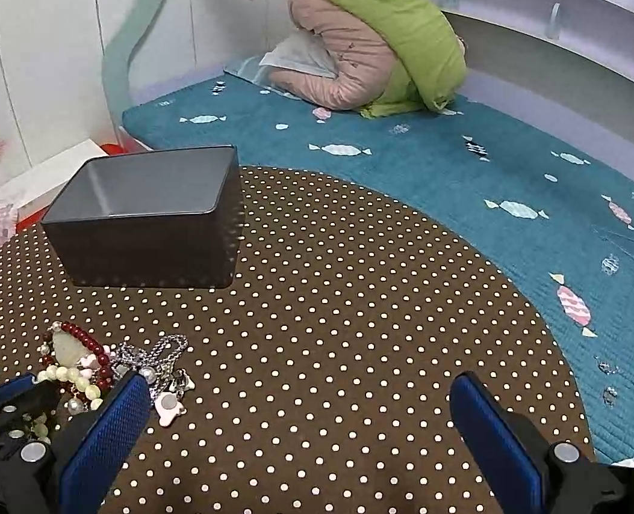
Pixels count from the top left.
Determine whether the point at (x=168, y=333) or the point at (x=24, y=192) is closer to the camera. The point at (x=168, y=333).
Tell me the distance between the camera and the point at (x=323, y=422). 195 millimetres.
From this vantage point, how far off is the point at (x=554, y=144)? 1168 millimetres.
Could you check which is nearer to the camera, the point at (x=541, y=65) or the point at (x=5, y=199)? The point at (x=5, y=199).
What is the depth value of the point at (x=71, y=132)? 1167 millimetres.
